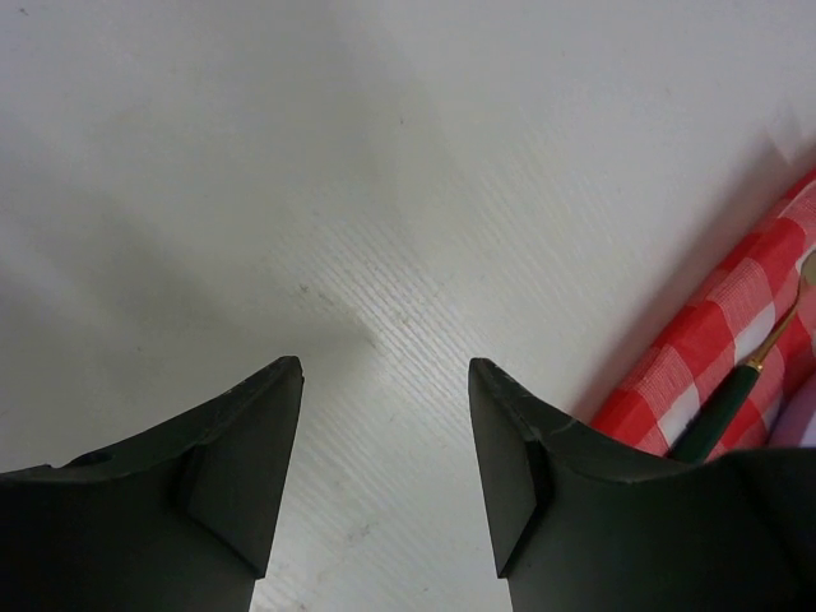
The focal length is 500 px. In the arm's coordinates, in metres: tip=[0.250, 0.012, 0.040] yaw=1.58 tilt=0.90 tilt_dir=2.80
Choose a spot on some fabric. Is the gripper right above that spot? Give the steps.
Fabric: pixel (749, 292)
Spot straight below the gripper: (356, 352)
Offset right in the image ≈ 0.172 m
Offset up in the image ≈ 0.019 m
Image right, in the arm's axes = (cos(yaw), sin(yaw)) = (cos(1.58), sin(1.58)) = (-0.009, 1.000)
Image up, in the arm's axes = (-sin(yaw), cos(yaw)) = (-1.000, -0.009)
Move = offset right × image right + offset up × image up = 0.172 × (-0.009, 1.000) + 0.019 × (-1.000, -0.009) = (-0.021, 0.172) m
Target = tip + move = (0.250, 0.012) + (-0.021, 0.172) = (0.229, 0.184) m
Length of the move = √((-0.021)² + 0.172²) = 0.173 m
Lined up (within 0.02 m)? 0.173 ≥ 0.02, so no
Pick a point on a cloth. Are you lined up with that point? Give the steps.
Cloth: pixel (794, 430)
Spot straight below the gripper: (356, 352)
Offset right in the image ≈ 0.224 m
Offset up in the image ≈ -0.051 m
Image right, in the arm's axes = (cos(yaw), sin(yaw)) = (cos(1.58), sin(1.58)) = (-0.009, 1.000)
Image up, in the arm's axes = (-sin(yaw), cos(yaw)) = (-1.000, -0.009)
Move = offset right × image right + offset up × image up = 0.224 × (-0.009, 1.000) + (-0.051) × (-1.000, -0.009) = (0.049, 0.224) m
Target = tip + move = (0.250, 0.012) + (0.049, 0.224) = (0.299, 0.236) m
Length of the move = √(0.049² + 0.224²) = 0.229 m
Lined up (within 0.02 m)? 0.229 ≥ 0.02, so no
